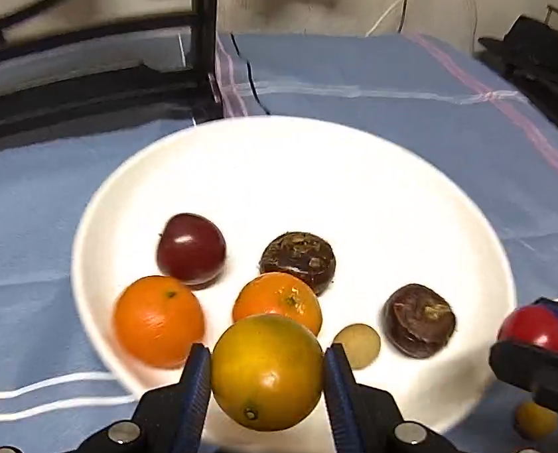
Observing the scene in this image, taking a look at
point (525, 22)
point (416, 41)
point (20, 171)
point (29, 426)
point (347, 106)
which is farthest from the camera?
point (525, 22)

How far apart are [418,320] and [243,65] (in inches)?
14.42

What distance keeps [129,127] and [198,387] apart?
0.310 metres

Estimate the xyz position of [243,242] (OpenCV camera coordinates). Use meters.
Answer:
(-0.023, 0.010, 0.256)

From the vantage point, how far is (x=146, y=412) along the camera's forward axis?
0.274ft

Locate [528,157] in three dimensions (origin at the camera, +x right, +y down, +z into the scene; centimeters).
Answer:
(27.7, -8.1, 38.8)

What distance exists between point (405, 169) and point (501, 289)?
12.0cm

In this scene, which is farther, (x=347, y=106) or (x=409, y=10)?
(x=409, y=10)

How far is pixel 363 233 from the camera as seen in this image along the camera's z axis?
273 millimetres

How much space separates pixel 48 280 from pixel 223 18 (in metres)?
0.916

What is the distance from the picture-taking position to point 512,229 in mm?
306

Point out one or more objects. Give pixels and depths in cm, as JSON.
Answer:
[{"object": "dark red plum", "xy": [192, 248], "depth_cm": 20.3}, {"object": "white plate", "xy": [404, 192], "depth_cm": 29.2}, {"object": "small yellow fruit", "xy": [357, 345], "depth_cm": 18.7}]

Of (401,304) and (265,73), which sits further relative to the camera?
(265,73)

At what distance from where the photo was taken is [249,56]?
18.85 inches

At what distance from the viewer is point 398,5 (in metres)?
0.998

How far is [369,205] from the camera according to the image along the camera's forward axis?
0.290 m

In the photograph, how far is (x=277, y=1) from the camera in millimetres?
944

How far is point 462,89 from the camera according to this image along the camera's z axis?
49.3cm
